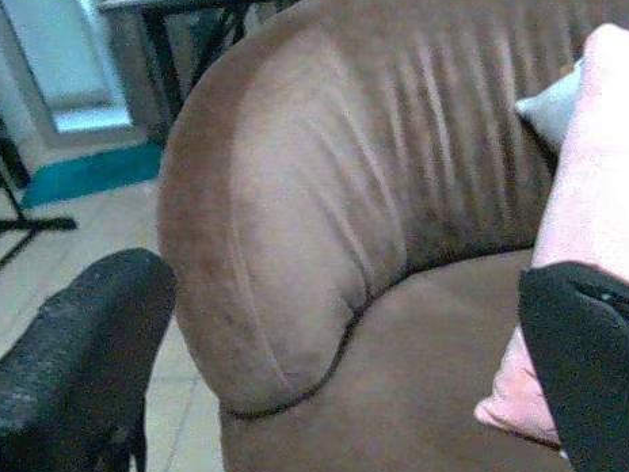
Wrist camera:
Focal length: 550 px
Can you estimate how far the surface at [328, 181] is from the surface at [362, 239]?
92 mm
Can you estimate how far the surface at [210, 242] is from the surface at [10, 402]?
466 mm
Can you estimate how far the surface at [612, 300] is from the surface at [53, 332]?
75 mm
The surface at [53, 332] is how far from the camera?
67 mm
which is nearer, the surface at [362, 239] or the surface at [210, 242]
the surface at [210, 242]
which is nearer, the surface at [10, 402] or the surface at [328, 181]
the surface at [10, 402]
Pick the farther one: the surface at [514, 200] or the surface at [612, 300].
the surface at [514, 200]
